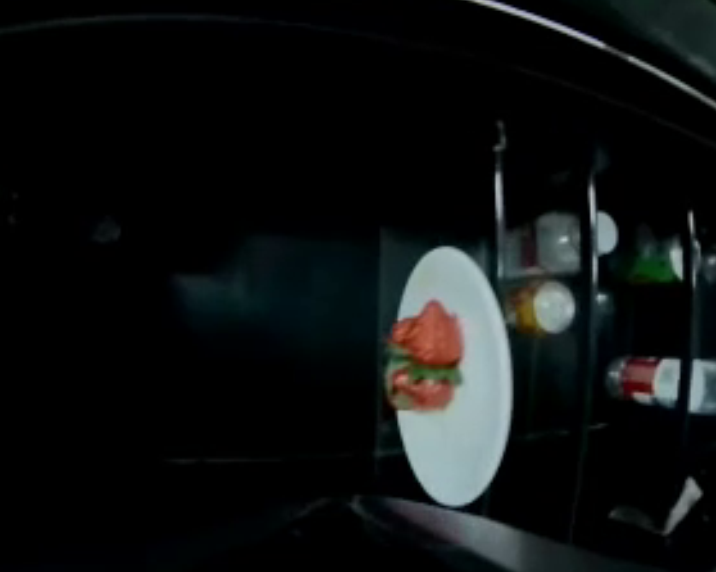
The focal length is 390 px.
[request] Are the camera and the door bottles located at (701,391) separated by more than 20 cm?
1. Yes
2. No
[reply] 1. Yes
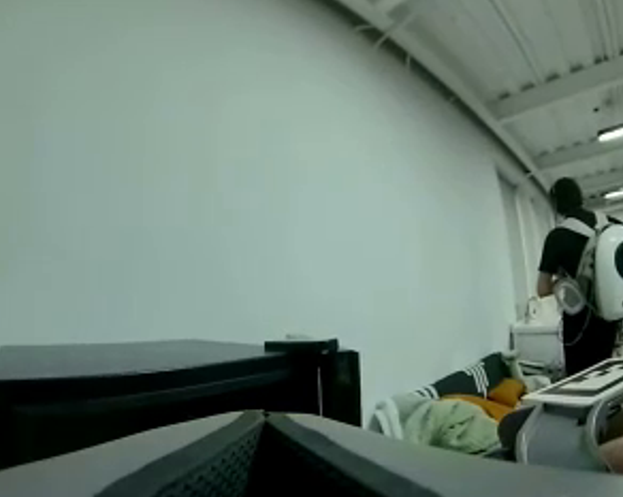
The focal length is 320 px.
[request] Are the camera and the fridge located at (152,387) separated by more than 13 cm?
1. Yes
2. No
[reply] 1. Yes
